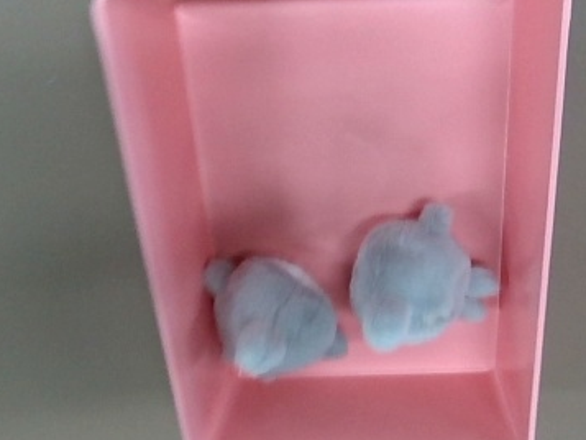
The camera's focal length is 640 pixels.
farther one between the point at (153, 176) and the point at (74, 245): point at (74, 245)
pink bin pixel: (337, 102)
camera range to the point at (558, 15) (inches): 12.3
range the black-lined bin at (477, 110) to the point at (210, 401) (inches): not in the image
